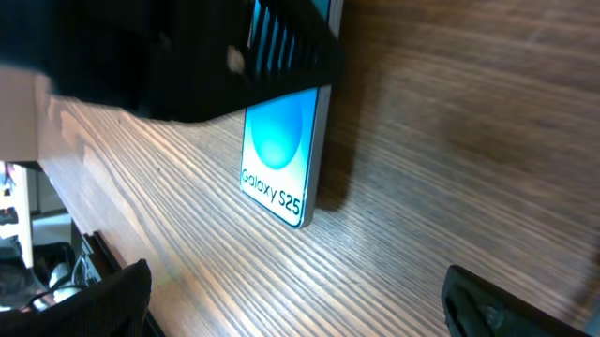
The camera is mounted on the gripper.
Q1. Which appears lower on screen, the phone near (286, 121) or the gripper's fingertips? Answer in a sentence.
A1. The gripper's fingertips are lower in the photo.

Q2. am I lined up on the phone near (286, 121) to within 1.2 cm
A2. no

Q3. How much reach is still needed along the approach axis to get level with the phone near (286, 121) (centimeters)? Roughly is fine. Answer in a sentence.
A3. The axial distance from the jaws to the phone near (286, 121) is 8 cm.

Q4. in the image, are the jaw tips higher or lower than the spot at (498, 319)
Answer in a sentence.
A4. In the image, the jaw tips appear higher than the spot at (498, 319).

